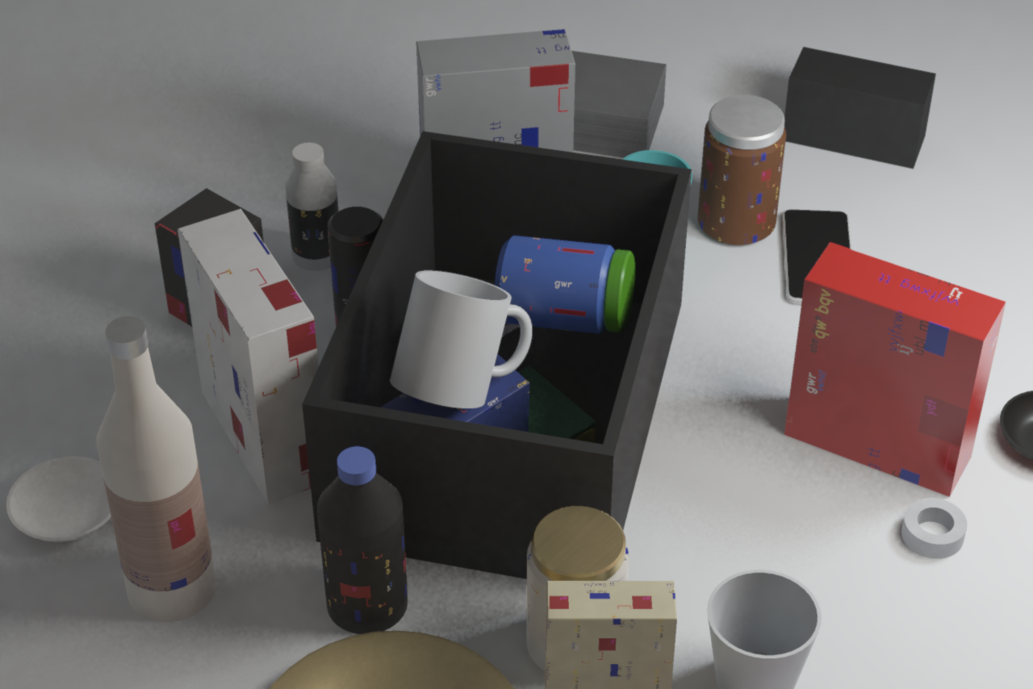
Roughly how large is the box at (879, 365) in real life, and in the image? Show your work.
Actual size ≈ 17.0 cm
Endpoints: (797, 338), (983, 401)
Size in pixels = √((983 - 797)² + (401 - 338)²) = 196 px
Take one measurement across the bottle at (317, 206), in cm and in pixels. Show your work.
Actual size ≈ 4.9 cm
Endpoints: (288, 209), (337, 204)
Size in pixels = √((337 - 288)² + (209 - 204)²) = 49 px
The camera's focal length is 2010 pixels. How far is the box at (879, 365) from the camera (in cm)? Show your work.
Distance = focal length · actual size / size in pixels = 2010 · 17.0 / 196 = 174.3 cm
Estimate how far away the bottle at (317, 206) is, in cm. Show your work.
Distance = focal length · actual size / size in pixels = 2010 · 4.9 / 49 = 201.0 cm
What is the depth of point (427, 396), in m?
1.683
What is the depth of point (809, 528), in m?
1.775
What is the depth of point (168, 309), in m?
1.978
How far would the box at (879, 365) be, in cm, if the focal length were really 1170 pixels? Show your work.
Distance = focal length · actual size / size in pixels = 1170 · 17.0 / 196 = 101.5 cm
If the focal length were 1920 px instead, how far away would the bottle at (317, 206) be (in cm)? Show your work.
Distance = focal length · actual size / size in pixels = 1920 · 4.9 / 49 = 192.0 cm
